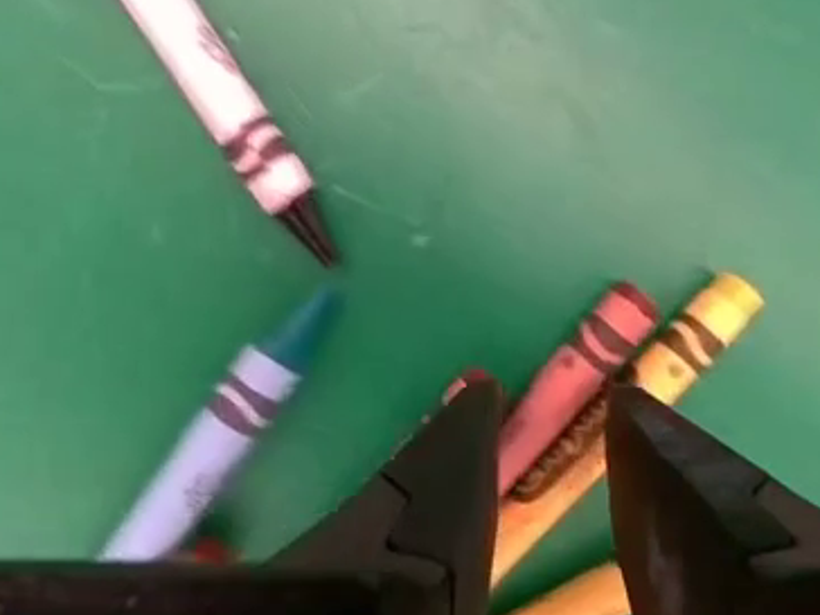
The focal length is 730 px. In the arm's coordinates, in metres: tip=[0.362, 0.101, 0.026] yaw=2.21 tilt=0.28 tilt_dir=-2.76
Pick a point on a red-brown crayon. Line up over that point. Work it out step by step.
Red-brown crayon: pixel (568, 379)
Going straight down, the gripper lands at: (533, 397)
Gap right in the image ≈ 0.006 m
Gap up in the image ≈ 0.003 m
Image right, in the arm's axes = (cos(yaw), sin(yaw)) = (cos(2.21), sin(2.21)) = (-0.597, 0.803)
Image up, in the arm's axes = (-sin(yaw), cos(yaw)) = (-0.803, -0.597)
Move = gap right * image right + gap up * image up = 0.006 * (-0.597, 0.803) + 0.003 * (-0.803, -0.597) = (-0.006, 0.003) m
Target = tip + move = (0.362, 0.101) + (-0.006, 0.003) = (0.356, 0.104) m
Distance to move = sqrt((-0.006)^2 + 0.003^2) = 0.007 m
Lined up already (within 0.02 m)? 0.007 < 0.02, so yes
